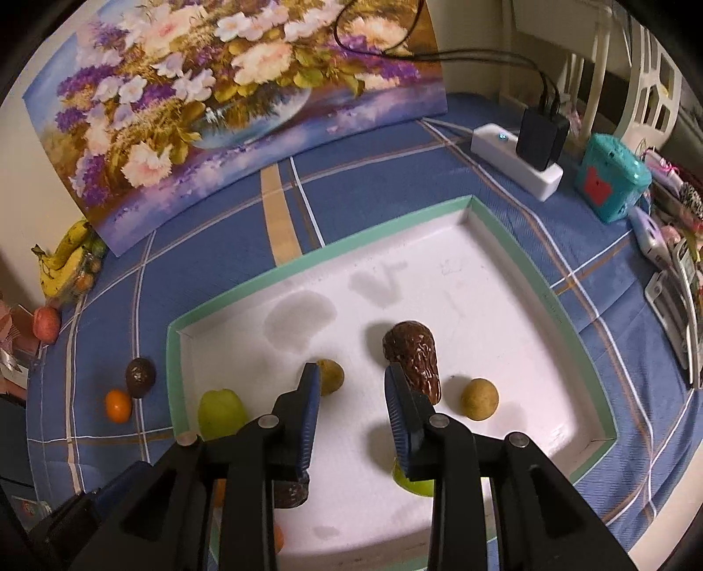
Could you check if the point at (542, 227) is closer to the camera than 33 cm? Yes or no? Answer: Yes
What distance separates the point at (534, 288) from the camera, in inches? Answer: 6.5 in
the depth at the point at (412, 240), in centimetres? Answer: 21.9 cm
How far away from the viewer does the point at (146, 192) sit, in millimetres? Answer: 277 mm
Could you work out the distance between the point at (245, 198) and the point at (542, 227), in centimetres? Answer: 32.7 cm
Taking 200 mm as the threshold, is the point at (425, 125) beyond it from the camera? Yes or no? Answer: Yes
